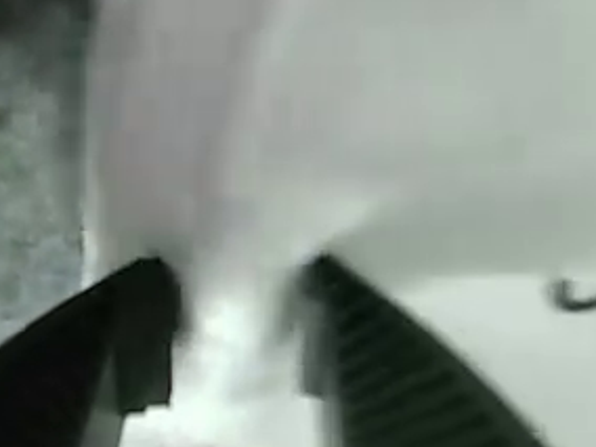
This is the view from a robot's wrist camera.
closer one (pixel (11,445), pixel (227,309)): pixel (11,445)
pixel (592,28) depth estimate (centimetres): 10
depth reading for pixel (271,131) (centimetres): 10
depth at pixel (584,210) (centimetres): 11
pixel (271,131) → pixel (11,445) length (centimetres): 4
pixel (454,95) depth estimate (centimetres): 10
